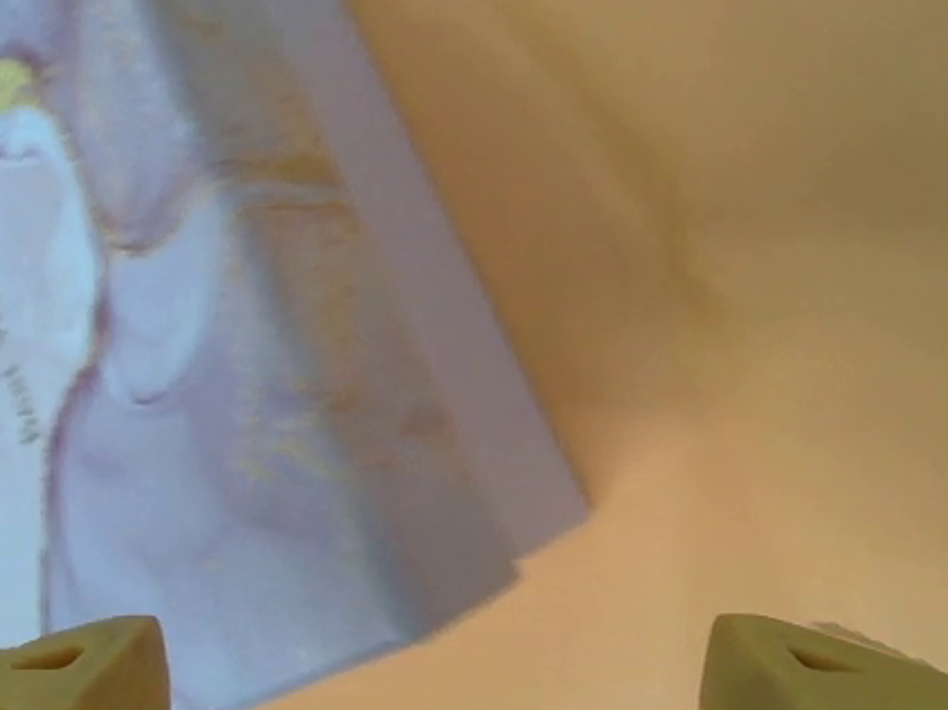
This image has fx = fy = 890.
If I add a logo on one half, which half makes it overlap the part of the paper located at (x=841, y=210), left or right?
right
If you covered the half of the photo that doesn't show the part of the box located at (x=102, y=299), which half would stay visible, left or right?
left
